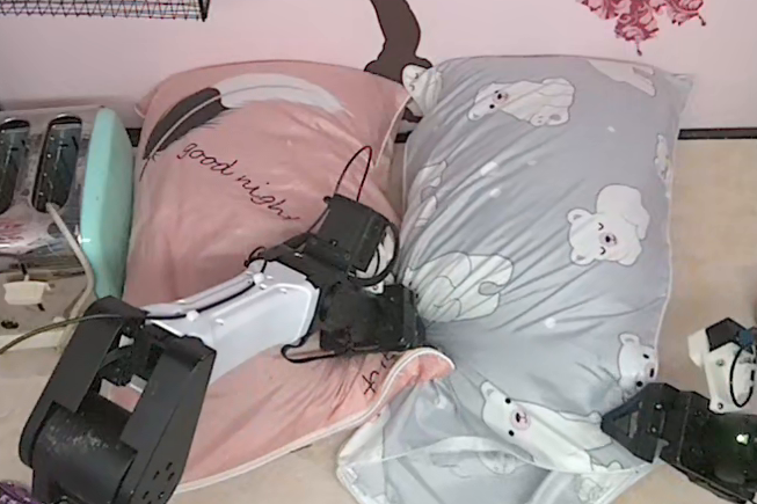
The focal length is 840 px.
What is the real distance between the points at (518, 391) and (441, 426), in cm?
11.6
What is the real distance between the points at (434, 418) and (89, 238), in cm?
42.0
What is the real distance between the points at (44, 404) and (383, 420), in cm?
43.3
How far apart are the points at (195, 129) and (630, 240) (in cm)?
53.1
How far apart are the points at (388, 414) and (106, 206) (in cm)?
38.4
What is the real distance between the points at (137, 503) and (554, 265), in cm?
48.8
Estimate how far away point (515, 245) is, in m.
0.89
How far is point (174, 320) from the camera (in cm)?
57.3
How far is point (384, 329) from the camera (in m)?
0.89
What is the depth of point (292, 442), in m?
0.89
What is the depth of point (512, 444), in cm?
85.3
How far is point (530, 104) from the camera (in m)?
1.04
